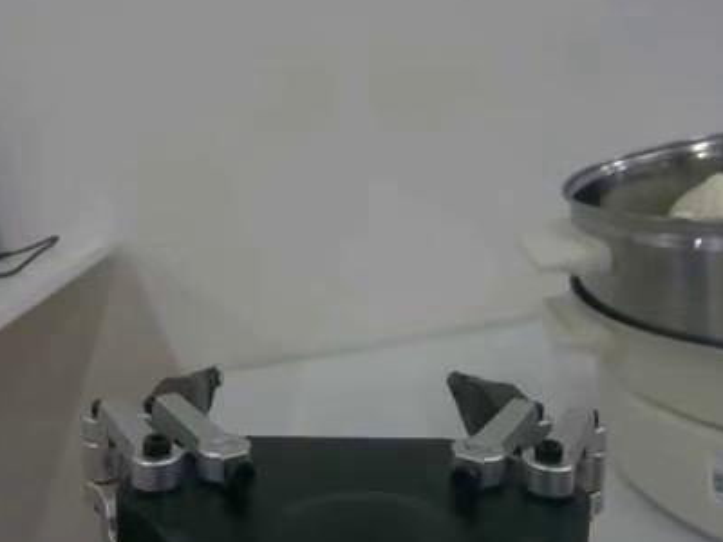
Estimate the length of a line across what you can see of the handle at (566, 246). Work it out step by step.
Actual size ≈ 5.8 cm
Edge pixels: (521, 246), (608, 246)
Size in the image = 608 - 521 = 87 px
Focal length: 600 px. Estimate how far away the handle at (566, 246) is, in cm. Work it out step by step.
Depth = focal length × actual size / size in the image = 600 × 5.8 / 87 = 40.0 cm
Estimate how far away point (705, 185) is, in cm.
47.0
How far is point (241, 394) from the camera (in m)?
0.719
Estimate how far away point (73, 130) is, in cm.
74.4
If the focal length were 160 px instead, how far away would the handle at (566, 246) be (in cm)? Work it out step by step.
Depth = focal length × actual size / size in the image = 160 × 5.8 / 87 = 10.7 cm
